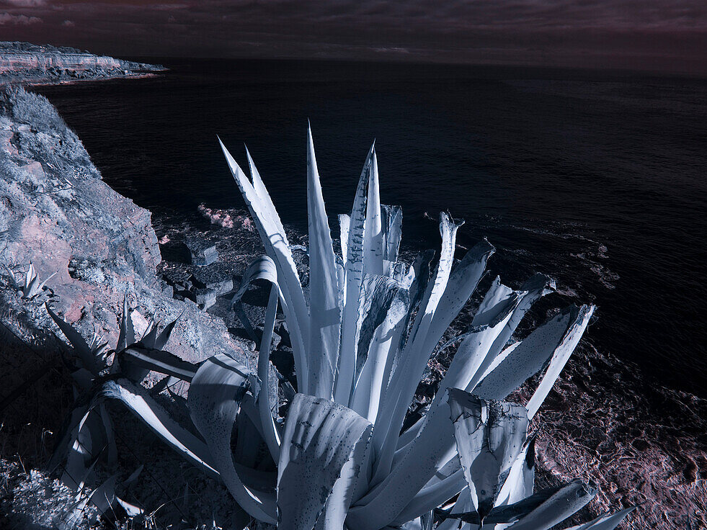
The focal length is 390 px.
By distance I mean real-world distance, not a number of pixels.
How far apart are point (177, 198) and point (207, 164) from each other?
6.64 metres

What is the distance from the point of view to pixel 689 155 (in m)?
31.2

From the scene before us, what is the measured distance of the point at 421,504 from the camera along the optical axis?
1.37 m

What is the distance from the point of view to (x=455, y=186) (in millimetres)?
21658

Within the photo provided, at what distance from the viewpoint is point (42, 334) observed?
76.4 inches

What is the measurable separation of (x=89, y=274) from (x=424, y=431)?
379 centimetres

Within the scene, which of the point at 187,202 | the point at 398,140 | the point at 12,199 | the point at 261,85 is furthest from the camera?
the point at 261,85

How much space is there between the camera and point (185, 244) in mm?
11148

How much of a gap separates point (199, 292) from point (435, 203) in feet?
43.8

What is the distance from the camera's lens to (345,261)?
1639 millimetres

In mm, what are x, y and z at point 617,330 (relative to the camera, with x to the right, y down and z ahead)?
(6540, 1618, 9928)

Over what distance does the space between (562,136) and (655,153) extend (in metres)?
7.43

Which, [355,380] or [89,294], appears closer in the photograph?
[355,380]

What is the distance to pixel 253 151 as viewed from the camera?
26605 millimetres

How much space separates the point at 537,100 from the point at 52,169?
7267 centimetres

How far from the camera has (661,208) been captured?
19.8m

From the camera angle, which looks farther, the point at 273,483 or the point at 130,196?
the point at 130,196

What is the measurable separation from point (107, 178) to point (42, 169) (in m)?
16.0

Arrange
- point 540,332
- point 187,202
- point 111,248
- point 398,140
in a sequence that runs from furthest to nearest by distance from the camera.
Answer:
1. point 398,140
2. point 187,202
3. point 111,248
4. point 540,332

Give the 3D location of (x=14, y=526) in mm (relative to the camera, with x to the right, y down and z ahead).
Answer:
(-944, 728, 1049)

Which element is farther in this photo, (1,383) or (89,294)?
(89,294)

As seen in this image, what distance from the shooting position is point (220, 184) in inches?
768

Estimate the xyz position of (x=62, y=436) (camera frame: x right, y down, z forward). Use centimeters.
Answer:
(-84, 50, 110)
